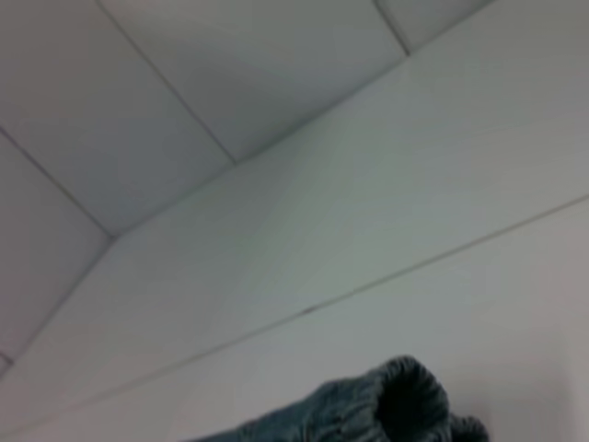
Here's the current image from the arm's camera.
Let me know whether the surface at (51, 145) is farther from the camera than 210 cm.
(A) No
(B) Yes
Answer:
(A)
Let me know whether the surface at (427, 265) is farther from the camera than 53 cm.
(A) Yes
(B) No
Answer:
(B)
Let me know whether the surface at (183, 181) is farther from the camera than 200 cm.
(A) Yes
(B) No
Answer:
(B)
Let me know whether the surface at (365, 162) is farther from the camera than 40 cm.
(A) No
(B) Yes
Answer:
(B)
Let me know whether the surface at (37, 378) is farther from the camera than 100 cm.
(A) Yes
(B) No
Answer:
(B)
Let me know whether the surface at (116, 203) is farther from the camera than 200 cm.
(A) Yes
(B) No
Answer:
(B)
